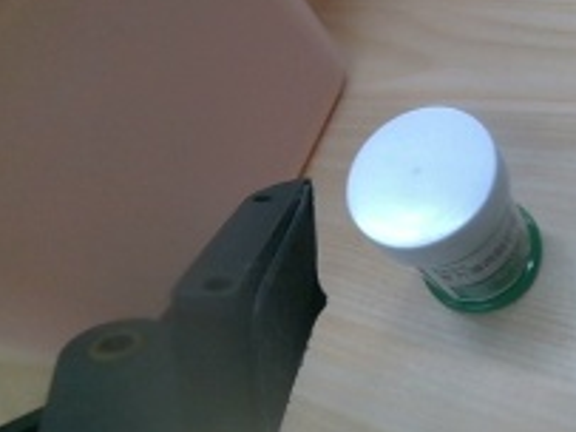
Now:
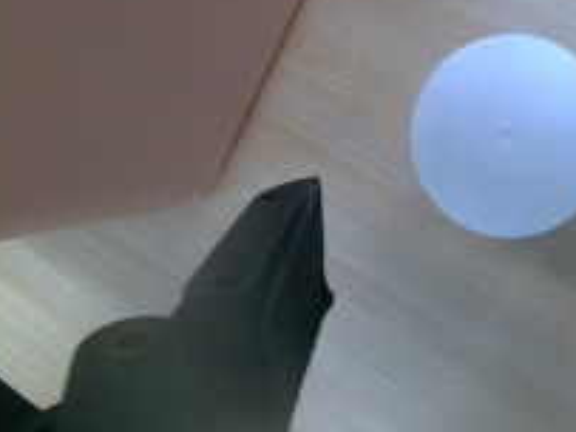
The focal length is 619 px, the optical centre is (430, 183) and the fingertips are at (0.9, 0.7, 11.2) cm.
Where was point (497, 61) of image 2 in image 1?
[409, 128]
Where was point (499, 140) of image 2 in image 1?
[413, 177]
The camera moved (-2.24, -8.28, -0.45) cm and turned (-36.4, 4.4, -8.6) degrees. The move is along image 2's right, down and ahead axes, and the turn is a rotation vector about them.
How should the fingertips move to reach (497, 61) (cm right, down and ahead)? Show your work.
Same point in image 1: (409, 128)
Lens distortion: small
Corrected for the turn = (409, 128) rotated by (36.4, -4.4, 8.6) degrees = (393, -373)
Parallax in y = -373 − 61 = -434 px
Pixels from centre = -373 − 183 = -556 px
Depth = (focal length × move down − pixels from centre × move ahead) ÷ parallax = (619 × (-8.28) − (-556) × (-0.45)) ÷ (-434) = (-5125.32 − 250.2) ÷ (-434) = -5375.52 ÷ (-434) = 12.4 cm
Right of the camera = (x − centre x) × depth ÷ focal length = (497 − 430) × 12.4 ÷ 619 = 1.3 cm
Down from the camera = (y − centre y) × depth ÷ focal length = (61 − 183) × 12.4 ÷ 619 = -2.4 cm
Offset = (right, down, depth) − fingertips = (1.3, -2.4, 12.4) − (0.9, 0.7, 11.2) = (0.4, -3.1, 1.2) cm
Is that point where the fingertips would close? no
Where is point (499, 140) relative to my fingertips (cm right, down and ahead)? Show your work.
Same point in image 1: (413, 177)
Lens distortion: small
Corrected for the turn = (413, 177) rotated by (36.4, -4.4, 8.6) degrees = (390, -290)
Parallax in y = -290 − 140 = -430 px
Pixels from centre = -290 − 183 = -473 px
Depth = (focal length × move down − pixels from centre × move ahead) ÷ parallax = (619 × (-8.28) − (-473) × (-0.45)) ÷ (-430) = (-5125.32 − 212.85) ÷ (-430) = -5338.17 ÷ (-430) = 12.4 cm
Right of the camera = (x − centre x) × depth ÷ focal length = (499 − 430) × 12.4 ÷ 619 = 1.4 cm
Down from the camera = (y − centre y) × depth ÷ focal length = (140 − 183) × 12.4 ÷ 619 = -0.9 cm
Offset = (right, down, depth) − fingertips = (1.4, -0.9, 12.4) − (0.9, 0.7, 11.2) = (0.5, -1.6, 1.2) cm
Is that point where the fingertips would close? no
